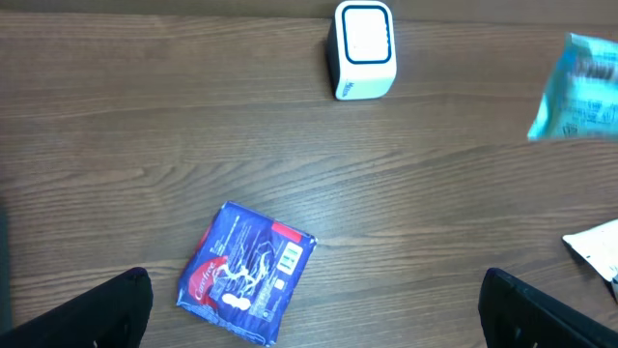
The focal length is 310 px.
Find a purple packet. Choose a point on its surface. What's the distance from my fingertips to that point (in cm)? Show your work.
Where the fingertips would meet: pixel (307, 286), depth: about 9.5 cm
Purple packet: pixel (245, 266), depth: about 34.4 cm
Forward = object depth - fingertip depth = 34.4 - 9.5 = 24.9 cm
Right of the fingertips: about -7.1 cm
Down from the fingertips: about 6.7 cm
Total distance = sqrt(forward^2 + right^2 + down^2) = sqrt(24.9^2 + (-7.1)^2 + 6.7^2) = 26.7 cm
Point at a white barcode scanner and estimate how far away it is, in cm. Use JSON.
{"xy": [361, 38], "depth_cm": 44.9}
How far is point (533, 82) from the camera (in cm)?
59.1
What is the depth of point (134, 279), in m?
0.086
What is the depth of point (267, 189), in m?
0.437
